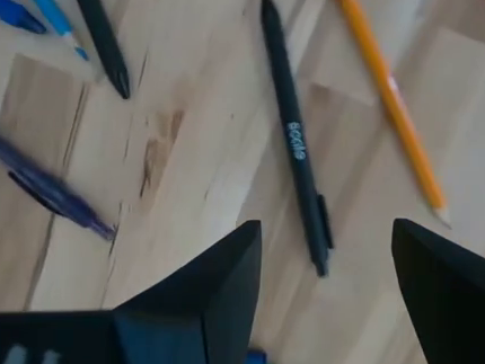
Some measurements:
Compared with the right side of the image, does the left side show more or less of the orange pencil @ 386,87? Less.
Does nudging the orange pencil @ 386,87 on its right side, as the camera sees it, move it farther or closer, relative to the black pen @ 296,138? Closer.
